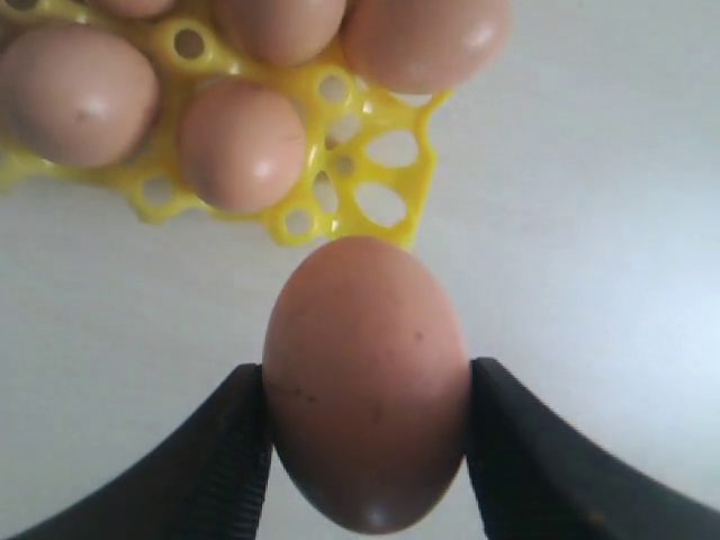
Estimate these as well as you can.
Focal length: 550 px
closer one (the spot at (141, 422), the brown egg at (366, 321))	the brown egg at (366, 321)
